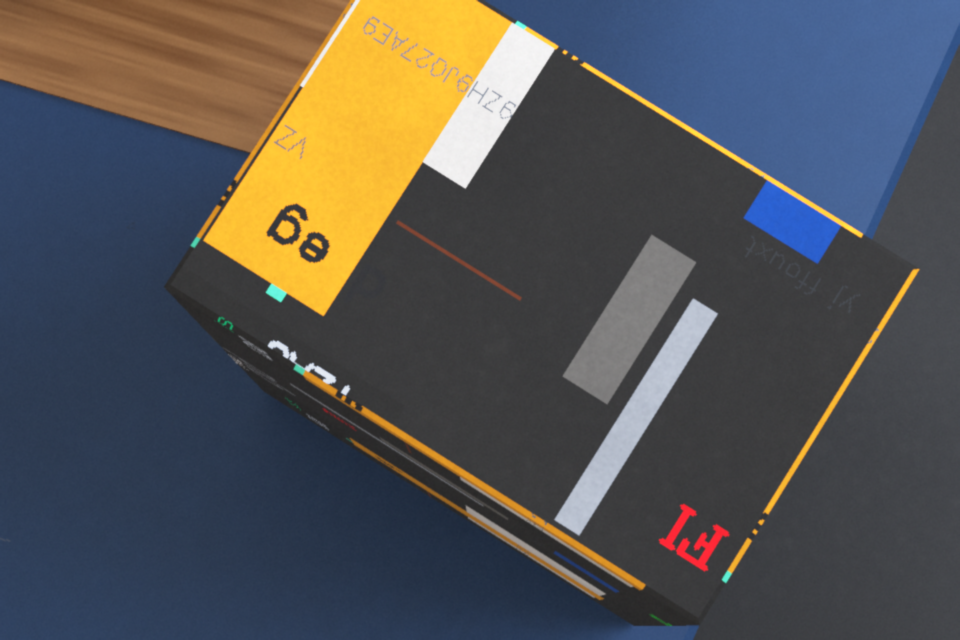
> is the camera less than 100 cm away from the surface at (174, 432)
Yep.
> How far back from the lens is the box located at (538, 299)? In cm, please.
37
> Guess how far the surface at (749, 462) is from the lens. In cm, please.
37
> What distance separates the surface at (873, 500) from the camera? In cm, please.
135
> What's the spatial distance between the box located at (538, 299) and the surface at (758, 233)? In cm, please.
3
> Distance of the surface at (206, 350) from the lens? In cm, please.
54
